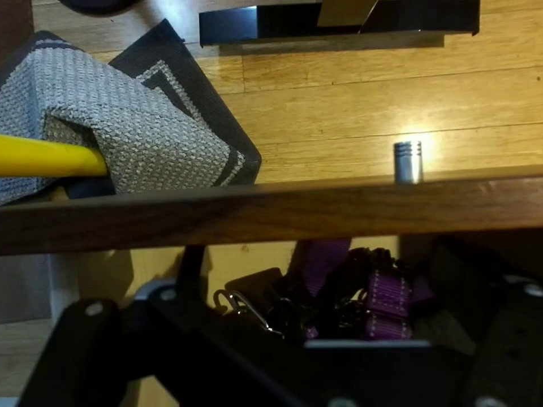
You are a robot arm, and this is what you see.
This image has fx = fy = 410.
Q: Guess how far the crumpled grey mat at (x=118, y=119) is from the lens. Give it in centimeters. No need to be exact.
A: Approx. 88 centimeters
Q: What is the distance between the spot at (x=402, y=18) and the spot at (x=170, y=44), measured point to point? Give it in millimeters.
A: Approx. 608 millimeters
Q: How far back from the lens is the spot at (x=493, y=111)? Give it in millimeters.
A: Approx. 1157 millimeters
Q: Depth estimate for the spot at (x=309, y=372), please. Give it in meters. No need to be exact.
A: Approx. 0.08 meters
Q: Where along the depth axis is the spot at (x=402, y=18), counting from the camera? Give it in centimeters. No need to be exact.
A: Approx. 108 centimeters
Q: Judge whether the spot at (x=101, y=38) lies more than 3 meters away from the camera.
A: No
